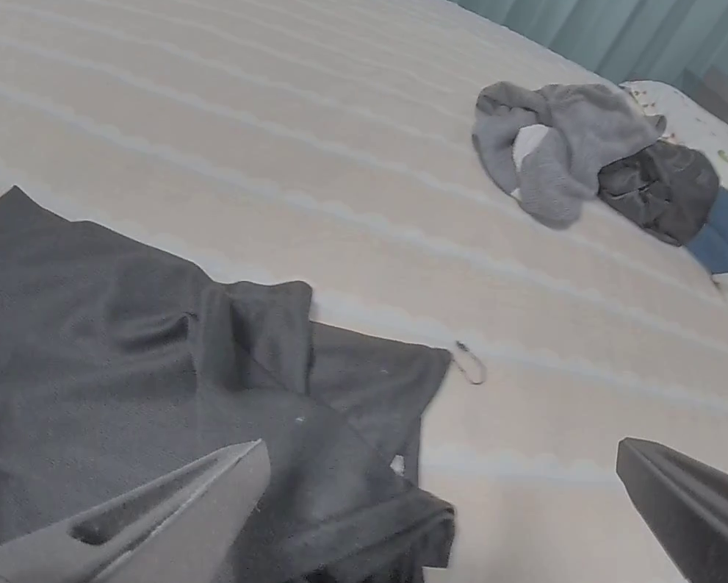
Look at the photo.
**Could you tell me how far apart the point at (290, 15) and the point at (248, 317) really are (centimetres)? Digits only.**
52.8

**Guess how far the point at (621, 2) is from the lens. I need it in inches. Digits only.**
37.3

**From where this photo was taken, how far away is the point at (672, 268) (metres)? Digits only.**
0.360

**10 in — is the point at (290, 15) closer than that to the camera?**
No.

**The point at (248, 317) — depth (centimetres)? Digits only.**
19.7

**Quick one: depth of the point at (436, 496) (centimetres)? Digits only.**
17.8

